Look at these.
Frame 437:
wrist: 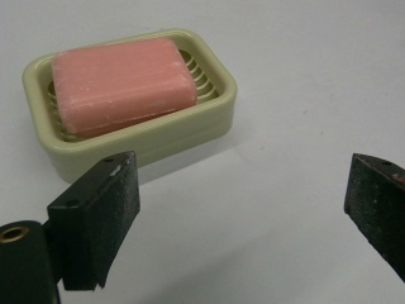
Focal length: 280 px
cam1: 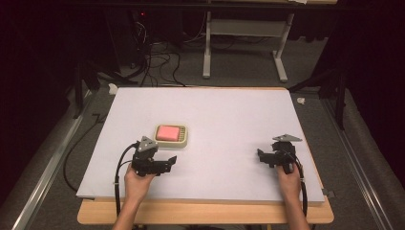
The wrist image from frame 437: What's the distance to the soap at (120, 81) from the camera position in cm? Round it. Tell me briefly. I'd say 16 centimeters.
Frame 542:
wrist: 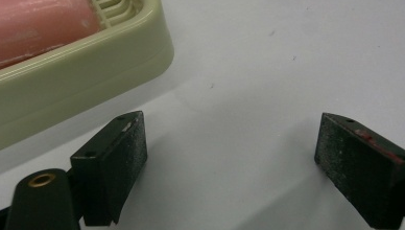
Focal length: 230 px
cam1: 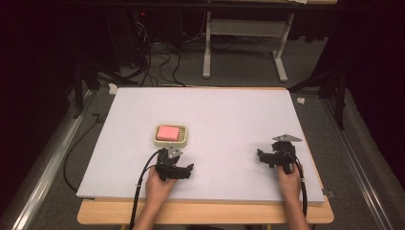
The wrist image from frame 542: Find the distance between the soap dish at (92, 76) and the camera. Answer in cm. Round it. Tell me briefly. 10 centimeters.
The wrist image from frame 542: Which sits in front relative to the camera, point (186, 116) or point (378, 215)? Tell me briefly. It looks like point (378, 215) is nearer.
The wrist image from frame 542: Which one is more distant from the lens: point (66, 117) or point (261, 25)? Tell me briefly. Point (261, 25) is further.
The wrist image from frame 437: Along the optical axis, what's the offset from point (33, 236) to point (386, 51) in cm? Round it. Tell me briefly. by 21 centimeters
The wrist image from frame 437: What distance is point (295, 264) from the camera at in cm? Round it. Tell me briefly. That's 15 centimeters.
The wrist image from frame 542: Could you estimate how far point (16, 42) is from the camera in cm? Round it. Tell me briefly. Roughly 9 centimeters.
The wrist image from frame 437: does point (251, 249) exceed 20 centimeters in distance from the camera no
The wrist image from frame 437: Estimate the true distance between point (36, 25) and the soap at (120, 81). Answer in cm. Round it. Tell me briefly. Around 16 centimeters, point to point.
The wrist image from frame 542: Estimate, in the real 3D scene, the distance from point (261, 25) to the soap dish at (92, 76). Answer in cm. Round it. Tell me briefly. My estimate is 10 centimeters.
